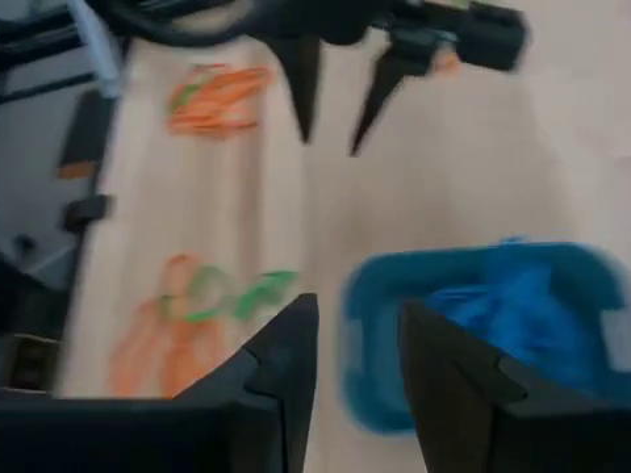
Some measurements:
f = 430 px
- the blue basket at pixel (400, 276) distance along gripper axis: 157 mm.
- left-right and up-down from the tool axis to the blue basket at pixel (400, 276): 42 mm to the right and 65 mm down.
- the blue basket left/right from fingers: 42 mm to the right.
